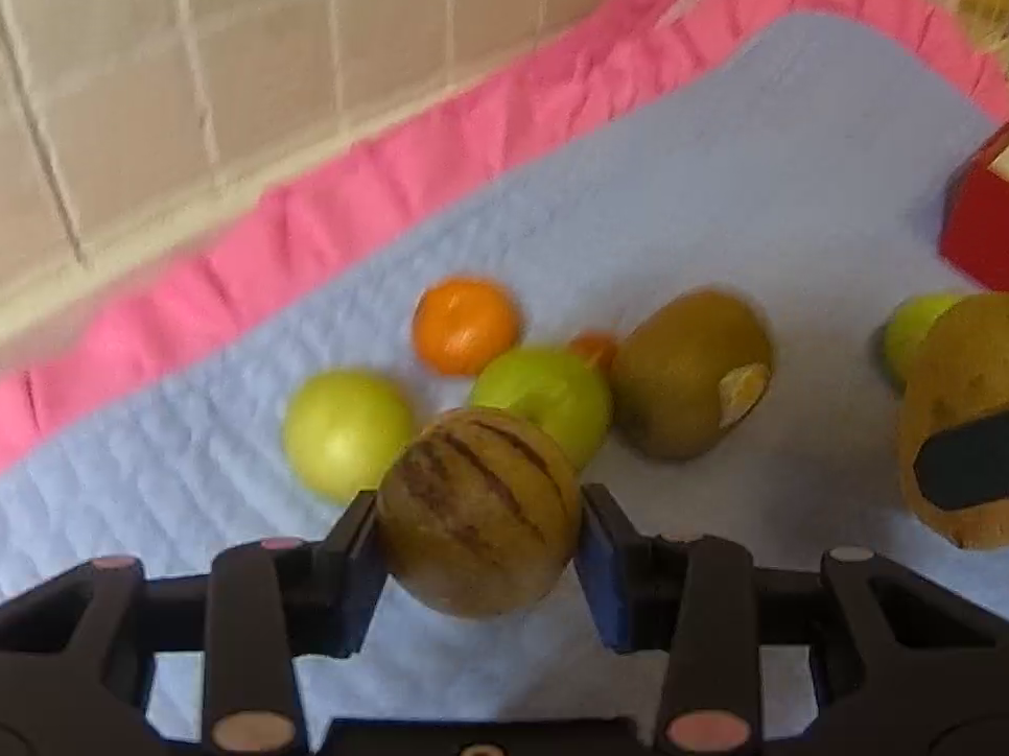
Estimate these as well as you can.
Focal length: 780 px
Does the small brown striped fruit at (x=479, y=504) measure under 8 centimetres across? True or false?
True

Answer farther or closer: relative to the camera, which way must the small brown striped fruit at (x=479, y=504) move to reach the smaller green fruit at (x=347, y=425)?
Farther

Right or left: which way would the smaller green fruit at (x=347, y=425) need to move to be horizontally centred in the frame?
Right

